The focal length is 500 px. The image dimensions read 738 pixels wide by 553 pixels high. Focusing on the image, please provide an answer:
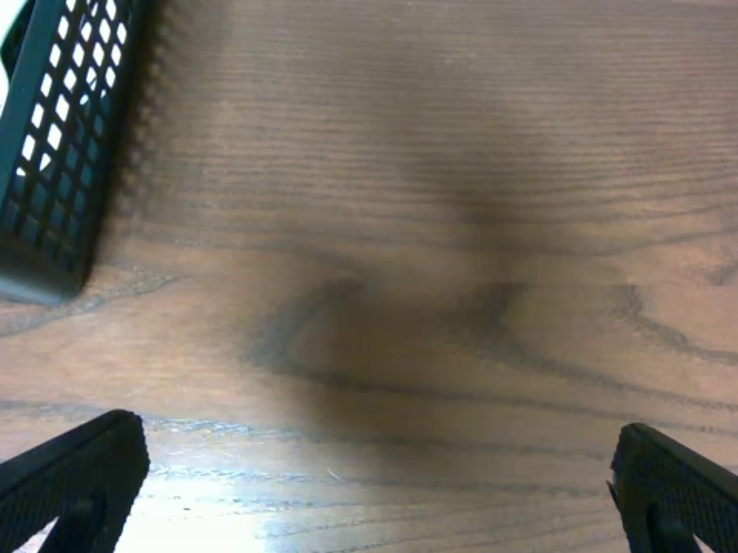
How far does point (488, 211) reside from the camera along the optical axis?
9.73 inches

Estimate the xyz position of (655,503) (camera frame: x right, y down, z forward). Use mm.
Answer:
(47, 37, 81)

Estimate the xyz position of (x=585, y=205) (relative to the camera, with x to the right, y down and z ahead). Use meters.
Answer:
(0.111, -0.037, 0.253)

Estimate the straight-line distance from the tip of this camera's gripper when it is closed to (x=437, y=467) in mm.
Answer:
130

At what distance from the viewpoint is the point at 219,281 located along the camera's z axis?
0.743 ft

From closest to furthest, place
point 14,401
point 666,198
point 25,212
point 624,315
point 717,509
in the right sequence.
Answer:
point 717,509 < point 25,212 < point 14,401 < point 624,315 < point 666,198

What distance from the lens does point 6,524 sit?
0.207ft

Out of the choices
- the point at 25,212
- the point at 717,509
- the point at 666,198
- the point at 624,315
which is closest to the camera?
the point at 717,509

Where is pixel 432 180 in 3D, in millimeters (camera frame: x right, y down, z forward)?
(32, -48, 249)

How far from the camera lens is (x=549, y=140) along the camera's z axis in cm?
26.2

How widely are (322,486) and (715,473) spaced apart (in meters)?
0.164

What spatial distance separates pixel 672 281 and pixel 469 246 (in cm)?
10.4

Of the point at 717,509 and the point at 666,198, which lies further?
the point at 666,198

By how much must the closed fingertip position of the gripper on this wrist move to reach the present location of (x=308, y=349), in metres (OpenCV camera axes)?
(-0.028, -0.002, 0.127)

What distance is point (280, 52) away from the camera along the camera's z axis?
0.263 m

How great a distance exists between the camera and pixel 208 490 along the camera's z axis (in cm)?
20.3

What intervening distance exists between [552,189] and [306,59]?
0.146 metres

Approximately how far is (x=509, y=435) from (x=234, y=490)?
0.390 ft

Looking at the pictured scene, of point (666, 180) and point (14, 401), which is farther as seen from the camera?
point (666, 180)

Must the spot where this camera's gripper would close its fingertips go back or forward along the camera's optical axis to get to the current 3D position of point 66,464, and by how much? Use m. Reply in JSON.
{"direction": "back", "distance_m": 0.021}

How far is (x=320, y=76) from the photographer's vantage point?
10.27 inches

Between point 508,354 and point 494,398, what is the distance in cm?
2.1

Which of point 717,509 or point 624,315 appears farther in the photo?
point 624,315

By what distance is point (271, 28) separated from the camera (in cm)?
26.7

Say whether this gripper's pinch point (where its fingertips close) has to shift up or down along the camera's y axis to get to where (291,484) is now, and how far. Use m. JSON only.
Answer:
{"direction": "down", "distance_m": 0.051}

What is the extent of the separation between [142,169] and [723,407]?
0.296m

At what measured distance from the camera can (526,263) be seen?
0.791 feet
